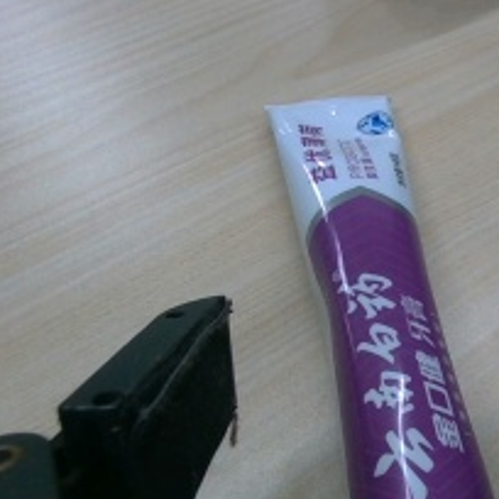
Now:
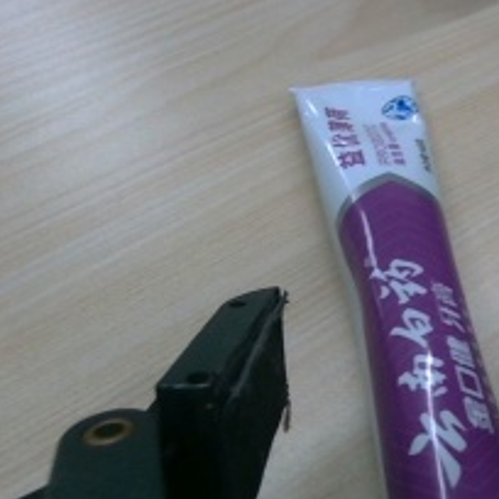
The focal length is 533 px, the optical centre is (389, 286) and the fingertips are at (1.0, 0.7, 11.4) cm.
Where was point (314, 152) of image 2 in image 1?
[287, 169]
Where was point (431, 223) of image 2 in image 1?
[404, 237]
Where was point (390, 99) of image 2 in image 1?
[365, 114]
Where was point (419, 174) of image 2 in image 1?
[392, 188]
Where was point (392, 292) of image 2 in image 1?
[360, 306]
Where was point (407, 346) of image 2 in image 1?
[373, 361]
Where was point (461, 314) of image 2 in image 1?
[431, 328]
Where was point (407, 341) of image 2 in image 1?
[373, 356]
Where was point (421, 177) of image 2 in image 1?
[395, 191]
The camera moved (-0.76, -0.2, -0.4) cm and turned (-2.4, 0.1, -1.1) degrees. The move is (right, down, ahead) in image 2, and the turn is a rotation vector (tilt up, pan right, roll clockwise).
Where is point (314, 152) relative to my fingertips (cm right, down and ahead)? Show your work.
Match in image 1: (287, 169)
Lens distortion: small
Without the rotation = (287, 169) rotated by (2.4, -0.1, 1.1) degrees = (287, 143)
Shift in x = 287 - 314 = -27 px
Pixels from centre = 287 - 389 = -102 px
Depth = (focal length * move right - pixels from centre * move ahead) / shift = (533 * (-0.76) - (-102) * (-0.4)) / (-27) = (-405.08 - 40.8) / (-27) = -445.88 / (-27) = 16.5 cm
Right of the camera = (x - centre x) * depth / focal length = (314 - 389) * 16.5 / 533 = -2.3 cm
Down from the camera = (y - centre y) * depth / focal length = (152 - 286) * 16.5 / 533 = -4.1 cm
Offset = (right, down, depth) - fingertips = (-2.3, -4.1, 16.5) - (1.0, 0.7, 11.4) = (-3.3, -4.8, 5.1) cm
Between the fingers? no
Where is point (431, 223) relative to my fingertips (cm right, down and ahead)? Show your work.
Match in image 1: (404, 237)
Lens distortion: small
Without the rotation = (404, 237) rotated by (2.4, -0.1, 1.1) degrees = (404, 215)
Shift in x = 404 - 431 = -27 px
Pixels from centre = 404 - 389 = 15 px
Depth = (focal length * move right - pixels from centre * move ahead) / shift = (533 * (-0.76) - 15 * (-0.4)) / (-27) = (-405.08 - (-6)) / (-27) = -399.08 / (-27) = 14.8 cm
Right of the camera = (x - centre x) * depth / focal length = (431 - 389) * 14.8 / 533 = 1.2 cm
Down from the camera = (y - centre y) * depth / focal length = (223 - 286) * 14.8 / 533 = -1.7 cm
Offset = (right, down, depth) - fingertips = (1.2, -1.7, 14.8) - (1.0, 0.7, 11.4) = (0.2, -2.4, 3.4) cm
Between the fingers? no
